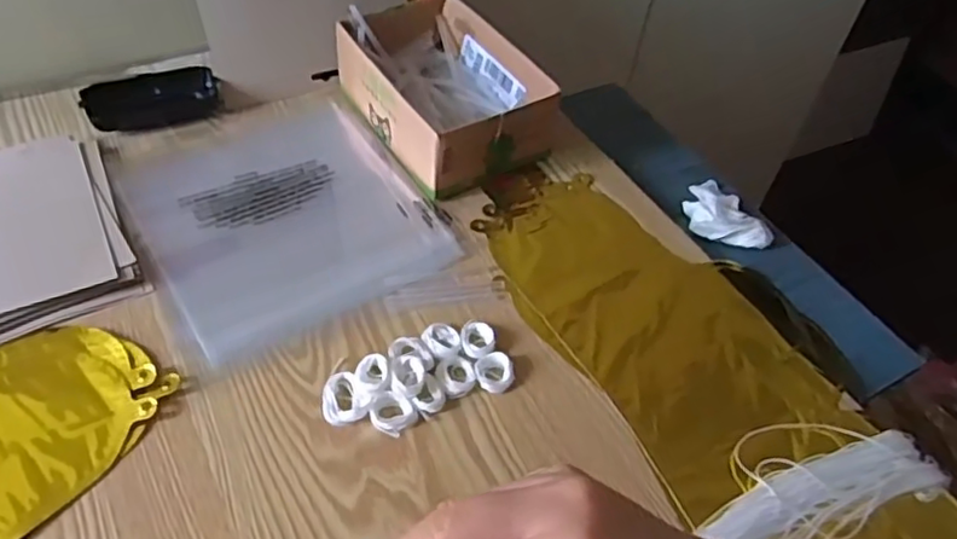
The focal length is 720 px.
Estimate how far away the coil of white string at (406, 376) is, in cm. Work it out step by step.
Edge pixels: (408, 354), (409, 399)
Physical size ≈ 2.9 cm
Size in pixels = √((409 − 408)² + (399 − 354)²) = 45 px
Depth = focal length × physical size ÷ size in pixels = 720 × 2.9 ÷ 45 = 46.4 cm
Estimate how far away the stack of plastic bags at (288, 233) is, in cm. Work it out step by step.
Edge pixels: (162, 281), (404, 173)
Physical size ≈ 21.6 cm
Size in pixels = √((404 − 162)² + (281 − 173)²) = 265 px
Depth = focal length × physical size ÷ size in pixels = 720 × 21.6 ÷ 265 = 58.7 cm
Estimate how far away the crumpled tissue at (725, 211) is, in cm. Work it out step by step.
Edge pixels: (688, 187), (772, 243)
Physical size ≈ 8.6 cm
Size in pixels = √((772 − 688)² + (243 − 187)²) = 101 px
Depth = focal length × physical size ÷ size in pixels = 720 × 8.6 ÷ 101 = 61.3 cm
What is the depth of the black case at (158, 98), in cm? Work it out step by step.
Edge pixels: (84, 111), (219, 91)
Physical size ≈ 12.0 cm
Size in pixels = √((219 − 84)² + (111 − 91)²) = 136 px
Depth = focal length × physical size ÷ size in pixels = 720 × 12.0 ÷ 136 = 63.5 cm
